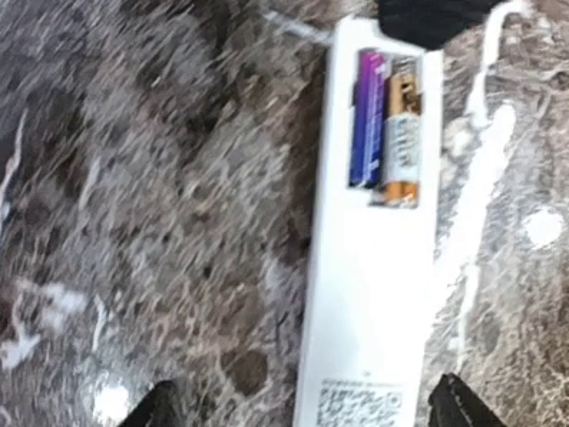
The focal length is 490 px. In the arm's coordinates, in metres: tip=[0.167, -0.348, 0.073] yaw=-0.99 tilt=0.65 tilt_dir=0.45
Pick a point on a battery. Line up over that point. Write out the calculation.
Battery: at (371, 62)
Spot straight below the gripper: (294, 361)
Gap right in the picture ≈ 0.025 m
Gap up in the picture ≈ 0.091 m
Picture right, in the arm's axes = (cos(yaw), sin(yaw)) = (cos(-0.99), sin(-0.99)) = (0.549, -0.836)
Picture up, in the arm's axes = (-sin(yaw), cos(yaw)) = (0.836, 0.549)
Move = gap right × picture right + gap up × picture up = 0.025 × (0.549, -0.836) + 0.091 × (0.836, 0.549) = (0.090, 0.029) m
Target = tip + move = (0.167, -0.348) + (0.090, 0.029) = (0.257, -0.319) m
Length of the move = √(0.090² + 0.029²) = 0.095 m
Lined up to begin with (within 0.02 m)? 0.095 ≥ 0.02, so no
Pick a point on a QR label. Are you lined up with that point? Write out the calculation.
QR label: at (359, 416)
Spot straight below the gripper: (294, 361)
Gap right in the picture ≈ 0.019 m
Gap up in the picture ≈ -0.017 m
Picture right, in the arm's axes = (cos(yaw), sin(yaw)) = (cos(-0.99), sin(-0.99)) = (0.549, -0.836)
Picture up, in the arm's axes = (-sin(yaw), cos(yaw)) = (0.836, 0.549)
Move = gap right × picture right + gap up × picture up = 0.019 × (0.549, -0.836) + (-0.017) × (0.836, 0.549) = (-0.004, -0.025) m
Target = tip + move = (0.167, -0.348) + (-0.004, -0.025) = (0.163, -0.373) m
Length of the move = √((-0.004)² + (-0.025)²) = 0.025 m
Lined up (within 0.02 m)? 0.025 ≥ 0.02, so no
